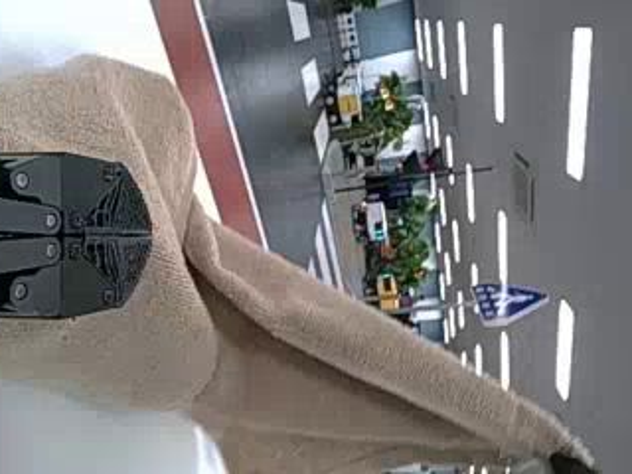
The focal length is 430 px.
**Question:** Depth to the point at <585, 269>, please. Report lengths in feet. Leave out the unit.
**Answer:** 13.4

**Question:** What distance separates the point at <279, 58> from the camera in feet? Leave out the unit.
**Answer:** 16.1

**Question:** What's the spatial distance between the point at <617, 395> and the point at <241, 198> in feet? Leave out the unit.
**Answer:** 11.9

**Question:** Tell me the distance from the viewpoint to the point at <583, 285>. Report lengths in feet. Leave out the unit.
**Answer:** 13.7

**Question:** dist the point at <583, 285> to the point at <585, 269> in feet? Leave out the unit.
**Answer:** 0.6

**Question:** Depth estimate for the point at <241, 198>, please. Report lengths in feet. Leave out the unit.
**Answer:** 10.0

**Question:** what's the real distance the point at <530, 451> to the point at <279, 58>
Report lengths in feet. Leave out the unit.
**Answer:** 17.0

**Question:** does the point at <530, 451> sit closer to the lens than the point at <548, 241> does
**Answer:** Yes.

